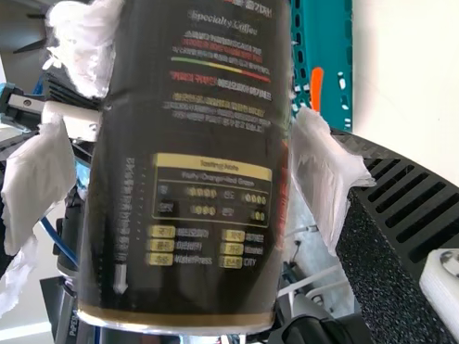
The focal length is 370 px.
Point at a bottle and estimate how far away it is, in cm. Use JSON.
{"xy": [188, 140], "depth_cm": 8.7}
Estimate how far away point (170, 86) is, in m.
0.089
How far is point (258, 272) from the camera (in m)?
0.091
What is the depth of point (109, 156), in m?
0.090
